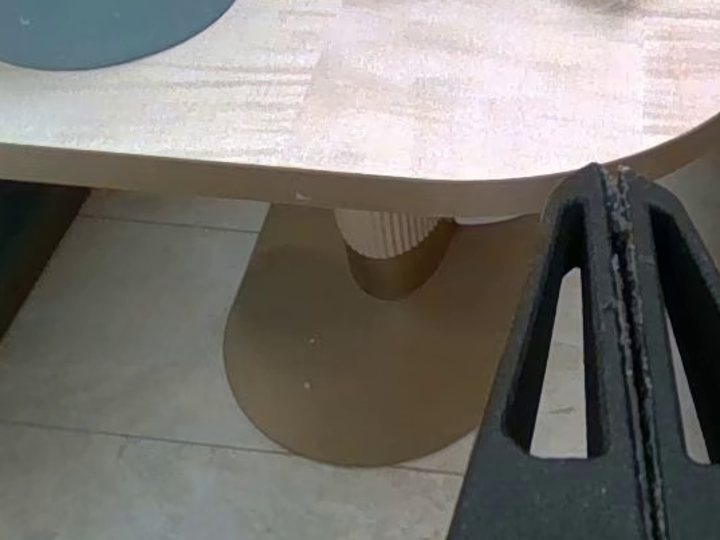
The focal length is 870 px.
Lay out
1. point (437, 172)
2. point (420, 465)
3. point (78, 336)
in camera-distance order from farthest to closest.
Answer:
point (78, 336) > point (420, 465) > point (437, 172)

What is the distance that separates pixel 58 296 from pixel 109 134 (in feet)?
3.01

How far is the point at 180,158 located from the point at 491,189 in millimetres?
109

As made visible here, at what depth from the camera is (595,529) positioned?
0.07m

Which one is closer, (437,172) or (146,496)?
(437,172)

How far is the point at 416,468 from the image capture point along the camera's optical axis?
96.3 cm

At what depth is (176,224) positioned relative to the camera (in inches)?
48.95

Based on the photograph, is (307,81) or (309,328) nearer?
(307,81)

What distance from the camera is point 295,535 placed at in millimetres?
945

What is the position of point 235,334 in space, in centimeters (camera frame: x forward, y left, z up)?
(110.9, 14.7, -7.9)

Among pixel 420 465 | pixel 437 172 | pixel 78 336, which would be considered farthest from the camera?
pixel 78 336

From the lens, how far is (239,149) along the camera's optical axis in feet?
1.04

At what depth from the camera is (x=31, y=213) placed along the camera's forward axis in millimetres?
1164

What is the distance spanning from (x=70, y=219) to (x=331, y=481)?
54.8 centimetres

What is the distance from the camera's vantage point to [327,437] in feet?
3.29

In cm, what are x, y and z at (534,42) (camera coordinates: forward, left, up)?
(32.9, -6.8, 8.9)

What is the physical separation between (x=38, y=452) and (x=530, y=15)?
89.1cm

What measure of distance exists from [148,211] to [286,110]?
3.220 feet

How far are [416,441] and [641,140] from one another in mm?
721

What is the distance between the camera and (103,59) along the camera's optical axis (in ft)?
1.17

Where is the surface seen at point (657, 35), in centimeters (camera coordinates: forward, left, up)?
(32.1, -11.6, 9.2)

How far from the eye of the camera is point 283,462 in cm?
99.7
